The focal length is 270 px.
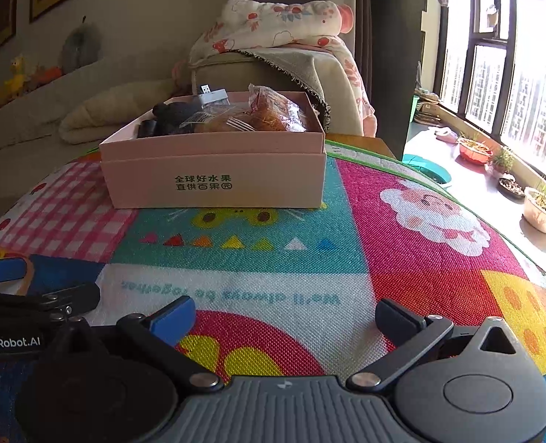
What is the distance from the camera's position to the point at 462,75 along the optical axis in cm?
222.7

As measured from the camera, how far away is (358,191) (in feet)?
0.852

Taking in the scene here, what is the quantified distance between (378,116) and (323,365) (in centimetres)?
97.1

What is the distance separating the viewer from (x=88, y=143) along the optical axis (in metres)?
0.666

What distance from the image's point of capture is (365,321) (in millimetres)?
142

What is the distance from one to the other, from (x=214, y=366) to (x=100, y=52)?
5.139ft

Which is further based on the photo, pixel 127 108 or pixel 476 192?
pixel 476 192

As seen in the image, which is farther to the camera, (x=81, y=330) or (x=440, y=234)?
(x=440, y=234)

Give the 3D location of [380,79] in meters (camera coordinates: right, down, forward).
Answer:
(0.362, -0.495, 0.804)

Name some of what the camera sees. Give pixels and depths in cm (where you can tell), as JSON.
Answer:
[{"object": "teal basin", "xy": [428, 170]}, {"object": "flowered quilt", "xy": [280, 26], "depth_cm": 41.1}]

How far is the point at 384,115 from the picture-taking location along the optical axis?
898 millimetres

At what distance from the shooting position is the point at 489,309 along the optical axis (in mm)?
136

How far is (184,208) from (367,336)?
0.601 feet

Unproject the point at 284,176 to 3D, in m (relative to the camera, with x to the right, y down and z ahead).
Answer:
(0.009, -0.036, 0.218)

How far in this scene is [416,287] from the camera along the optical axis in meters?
0.159

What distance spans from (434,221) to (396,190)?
2.23 inches

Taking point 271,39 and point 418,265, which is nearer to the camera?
point 418,265

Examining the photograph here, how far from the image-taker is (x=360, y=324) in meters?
0.140
